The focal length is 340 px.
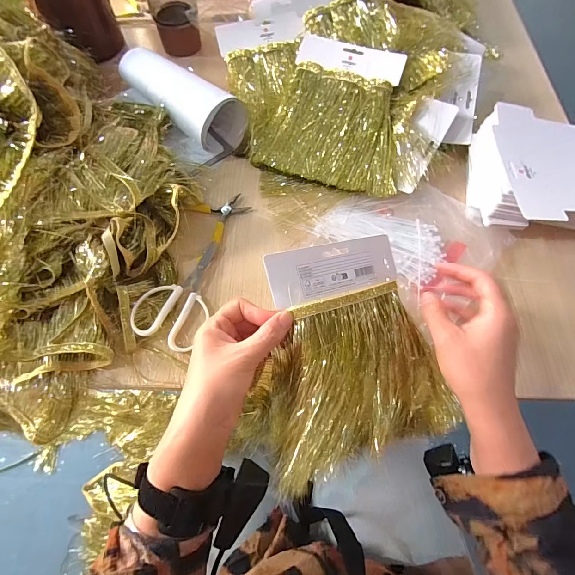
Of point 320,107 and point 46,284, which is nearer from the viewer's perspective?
point 46,284

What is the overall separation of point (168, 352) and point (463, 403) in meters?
0.31

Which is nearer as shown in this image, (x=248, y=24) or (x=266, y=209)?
(x=266, y=209)

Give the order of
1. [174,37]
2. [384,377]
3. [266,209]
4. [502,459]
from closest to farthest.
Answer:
[502,459] < [384,377] < [266,209] < [174,37]

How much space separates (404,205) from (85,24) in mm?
599

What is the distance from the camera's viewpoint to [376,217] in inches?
19.08

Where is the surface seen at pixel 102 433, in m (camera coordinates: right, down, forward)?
(-0.565, 0.447, 1.042)

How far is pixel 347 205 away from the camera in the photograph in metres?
0.49

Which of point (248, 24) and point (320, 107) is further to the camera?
point (248, 24)

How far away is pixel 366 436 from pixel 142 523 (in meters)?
0.21

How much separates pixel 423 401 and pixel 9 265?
1.527ft

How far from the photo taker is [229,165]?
20.50 inches

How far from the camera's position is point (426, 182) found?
48.9 cm

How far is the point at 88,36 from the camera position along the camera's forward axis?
57.4cm

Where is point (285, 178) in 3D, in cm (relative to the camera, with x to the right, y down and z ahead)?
(-0.2, -16.2, 50.6)

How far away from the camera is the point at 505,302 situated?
310mm

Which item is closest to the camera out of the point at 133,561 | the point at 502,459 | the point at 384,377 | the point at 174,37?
the point at 133,561

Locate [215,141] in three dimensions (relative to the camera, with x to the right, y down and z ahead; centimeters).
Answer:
(-11.2, -22.6, 52.9)

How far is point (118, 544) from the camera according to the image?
265mm

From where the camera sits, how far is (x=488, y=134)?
476mm

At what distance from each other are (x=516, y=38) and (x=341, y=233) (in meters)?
0.62

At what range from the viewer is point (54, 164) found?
16.52 inches

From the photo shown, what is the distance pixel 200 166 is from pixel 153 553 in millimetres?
461
